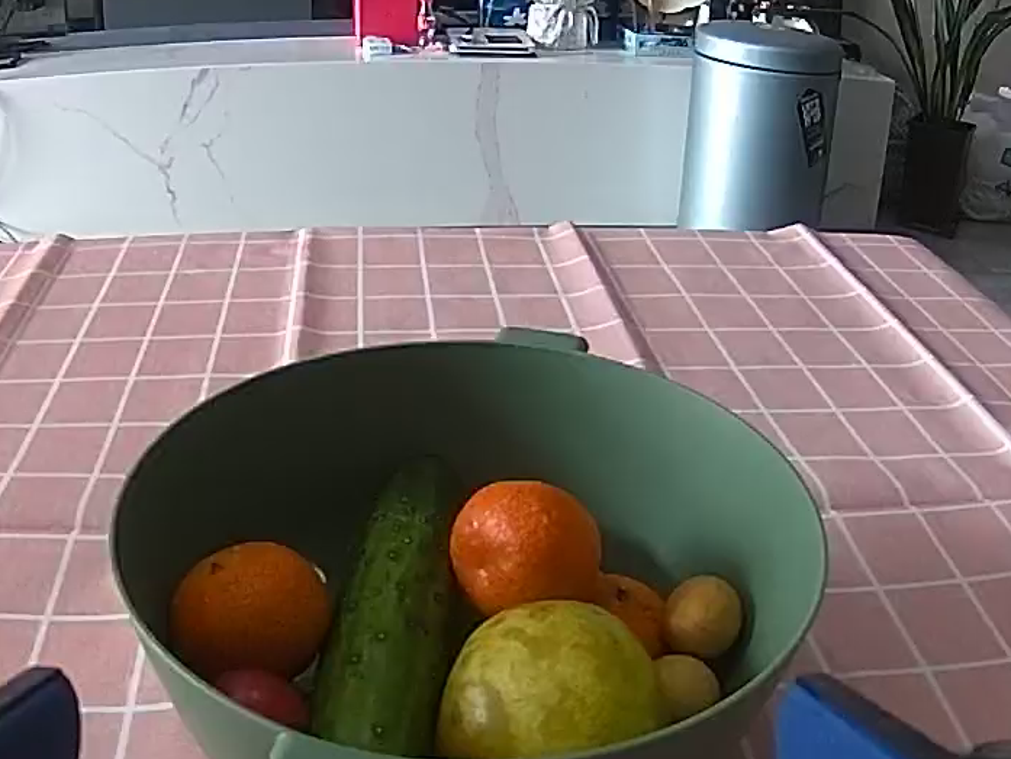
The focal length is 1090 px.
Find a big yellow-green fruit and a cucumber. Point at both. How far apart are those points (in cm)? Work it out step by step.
Big yellow-green fruit: pixel (549, 677), depth ≈ 26.5 cm
Cucumber: pixel (388, 650), depth ≈ 29.1 cm
Gap across the image ≈ 4.1 cm
Depth gap = 29.1 - 26.5 = 2.6 cm
Straight-line distance = √(gap across the image² + depth gap²) = √(4.1² + 2.6²) = 4.9 cm
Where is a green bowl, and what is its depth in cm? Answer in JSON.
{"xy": [290, 454], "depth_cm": 36.4}
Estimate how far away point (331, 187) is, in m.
1.850
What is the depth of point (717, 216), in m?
1.727
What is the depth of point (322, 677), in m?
0.292
